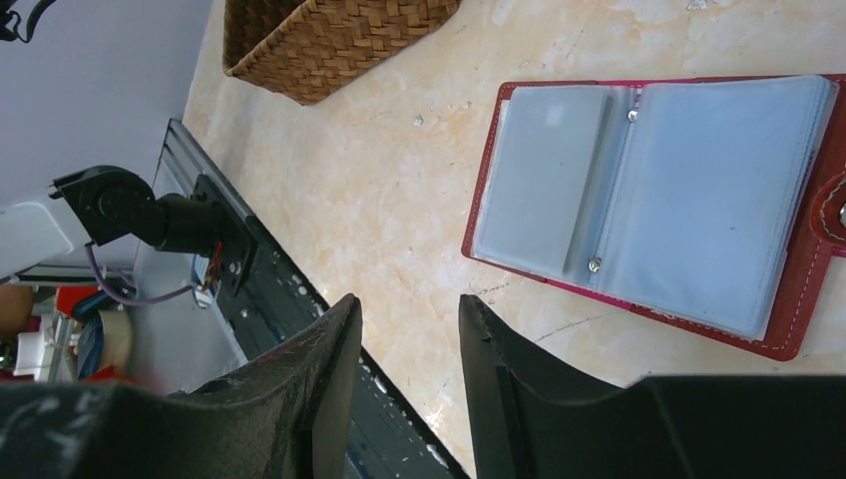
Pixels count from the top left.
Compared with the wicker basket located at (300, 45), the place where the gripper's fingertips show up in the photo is lower.
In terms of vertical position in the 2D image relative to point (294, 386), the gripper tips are further up.
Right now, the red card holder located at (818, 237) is 14 centimetres from the gripper tips.
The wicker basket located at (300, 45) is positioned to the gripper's left.
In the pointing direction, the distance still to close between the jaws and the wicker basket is 23 centimetres.
